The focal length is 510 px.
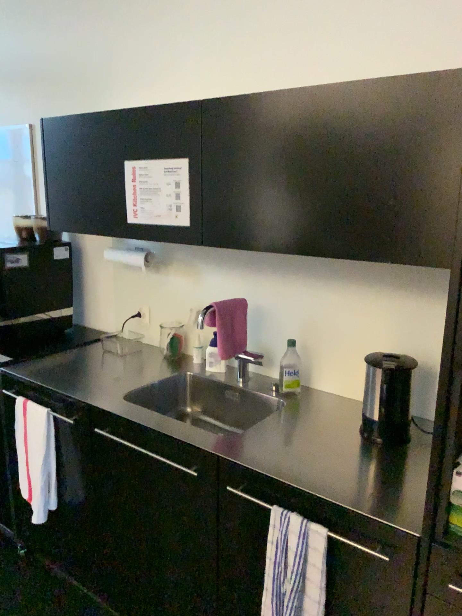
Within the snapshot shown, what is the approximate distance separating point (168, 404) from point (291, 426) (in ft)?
1.86

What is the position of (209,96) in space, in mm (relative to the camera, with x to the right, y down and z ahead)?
(-79, -782, 1954)

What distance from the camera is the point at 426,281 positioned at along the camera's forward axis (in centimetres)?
159

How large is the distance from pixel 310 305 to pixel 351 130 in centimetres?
72

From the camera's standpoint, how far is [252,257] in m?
1.97

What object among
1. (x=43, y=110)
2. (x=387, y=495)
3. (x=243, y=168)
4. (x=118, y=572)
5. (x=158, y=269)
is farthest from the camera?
(x=43, y=110)

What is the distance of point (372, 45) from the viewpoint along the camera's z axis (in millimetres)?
1566

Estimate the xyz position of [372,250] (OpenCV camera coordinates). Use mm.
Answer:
(368, -131, 1318)

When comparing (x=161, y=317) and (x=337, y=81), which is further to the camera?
(x=161, y=317)

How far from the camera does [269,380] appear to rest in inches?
78.0

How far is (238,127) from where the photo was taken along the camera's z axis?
1503 mm

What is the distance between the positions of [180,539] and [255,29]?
5.63 ft

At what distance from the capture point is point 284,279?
1912 millimetres

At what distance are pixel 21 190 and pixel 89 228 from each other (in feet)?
3.42

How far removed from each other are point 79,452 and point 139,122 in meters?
1.17

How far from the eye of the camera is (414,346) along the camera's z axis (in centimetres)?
164

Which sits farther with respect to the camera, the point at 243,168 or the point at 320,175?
the point at 243,168

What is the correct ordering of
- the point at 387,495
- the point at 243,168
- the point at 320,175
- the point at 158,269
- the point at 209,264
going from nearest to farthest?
1. the point at 387,495
2. the point at 320,175
3. the point at 243,168
4. the point at 209,264
5. the point at 158,269

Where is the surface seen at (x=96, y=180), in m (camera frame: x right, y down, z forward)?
(-0.50, -0.45, 1.92)

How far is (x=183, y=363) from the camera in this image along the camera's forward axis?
218 cm

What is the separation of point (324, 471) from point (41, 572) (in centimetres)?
151

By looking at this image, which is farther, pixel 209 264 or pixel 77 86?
pixel 77 86

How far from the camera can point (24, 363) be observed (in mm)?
2131
